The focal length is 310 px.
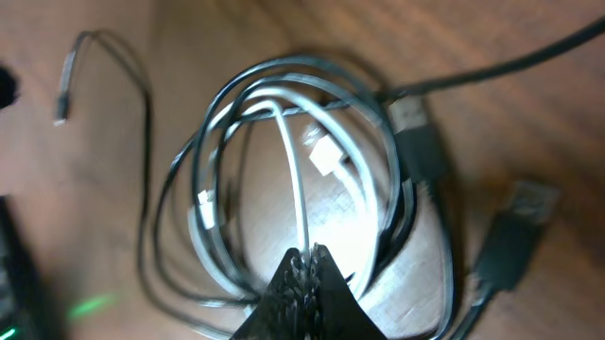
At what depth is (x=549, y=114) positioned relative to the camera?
105 millimetres

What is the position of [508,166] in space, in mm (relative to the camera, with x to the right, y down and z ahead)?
(77, -1, 112)

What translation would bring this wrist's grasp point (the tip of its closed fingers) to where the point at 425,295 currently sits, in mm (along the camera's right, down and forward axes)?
(53, 19, 34)

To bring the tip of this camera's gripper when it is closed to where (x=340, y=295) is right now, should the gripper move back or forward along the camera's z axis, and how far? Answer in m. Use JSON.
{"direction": "back", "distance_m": 0.025}

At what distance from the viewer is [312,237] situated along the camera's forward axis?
0.517 feet

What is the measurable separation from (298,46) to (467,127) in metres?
0.092

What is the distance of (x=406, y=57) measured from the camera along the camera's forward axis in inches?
5.15

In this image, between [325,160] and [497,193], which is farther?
[325,160]

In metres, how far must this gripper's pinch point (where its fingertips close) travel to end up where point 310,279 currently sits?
0.019

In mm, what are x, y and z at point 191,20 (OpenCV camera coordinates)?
(-73, -100, 206)

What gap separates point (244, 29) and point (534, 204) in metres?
0.166

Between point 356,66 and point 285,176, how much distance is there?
0.216 feet

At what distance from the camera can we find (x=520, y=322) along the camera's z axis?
111mm

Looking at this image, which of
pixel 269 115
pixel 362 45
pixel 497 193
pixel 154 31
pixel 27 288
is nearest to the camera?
pixel 497 193

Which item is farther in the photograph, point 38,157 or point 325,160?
point 38,157

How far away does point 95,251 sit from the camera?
28.5 cm

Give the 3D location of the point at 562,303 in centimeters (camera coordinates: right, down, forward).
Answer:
(9.1, 4.7, 10.5)

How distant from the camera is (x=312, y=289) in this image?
2.84 inches

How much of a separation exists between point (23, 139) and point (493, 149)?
0.499 meters

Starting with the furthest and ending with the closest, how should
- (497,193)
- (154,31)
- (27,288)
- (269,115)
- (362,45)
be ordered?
(27,288)
(154,31)
(269,115)
(362,45)
(497,193)

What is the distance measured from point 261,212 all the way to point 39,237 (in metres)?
0.347

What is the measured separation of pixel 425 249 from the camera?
0.128 metres

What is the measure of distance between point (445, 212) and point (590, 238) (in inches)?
1.73

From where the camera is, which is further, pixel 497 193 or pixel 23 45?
pixel 23 45

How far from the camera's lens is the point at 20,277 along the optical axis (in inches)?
14.07

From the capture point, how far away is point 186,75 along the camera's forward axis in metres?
0.209

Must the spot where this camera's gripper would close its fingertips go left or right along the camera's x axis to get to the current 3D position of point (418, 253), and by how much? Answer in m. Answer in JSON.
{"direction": "right", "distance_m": 0.051}
